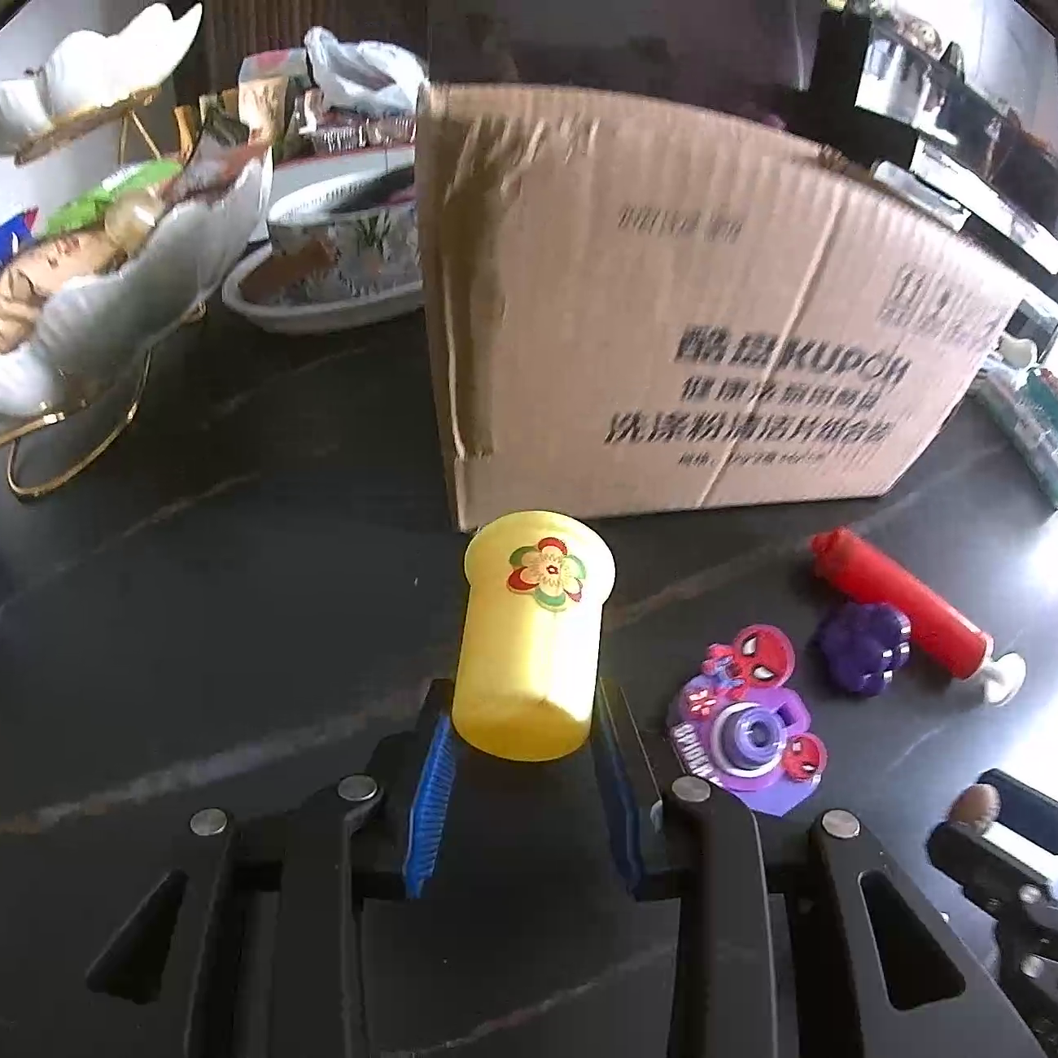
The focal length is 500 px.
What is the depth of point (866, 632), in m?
0.156
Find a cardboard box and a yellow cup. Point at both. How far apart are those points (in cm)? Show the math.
Cardboard box: at (673, 310), depth ≈ 11.9 cm
Yellow cup: at (542, 570), depth ≈ 12.0 cm
Gap in the image plane ≈ 7.9 cm
Depth gap = 12.0 - 11.9 = 0.1 cm
Total distance = √(gap in the image plane² + depth gap²) = √(7.9² + 0.1²) = 7.9 cm
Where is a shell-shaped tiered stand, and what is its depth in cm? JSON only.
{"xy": [185, 244], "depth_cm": 15.9}
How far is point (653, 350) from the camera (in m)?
0.130
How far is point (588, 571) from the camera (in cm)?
12.4
